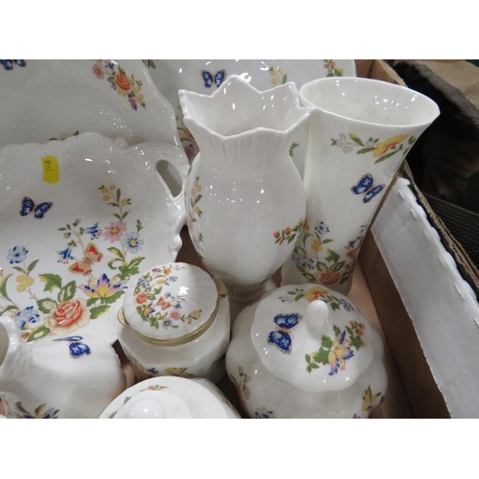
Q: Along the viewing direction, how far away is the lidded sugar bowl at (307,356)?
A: It's 39.2 cm away.
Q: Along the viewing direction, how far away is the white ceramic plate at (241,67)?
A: It's 54.2 cm away.
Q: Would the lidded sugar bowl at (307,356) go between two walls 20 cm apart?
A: Yep
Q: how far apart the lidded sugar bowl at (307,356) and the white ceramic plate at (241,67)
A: About 28.0 cm, straight-line.
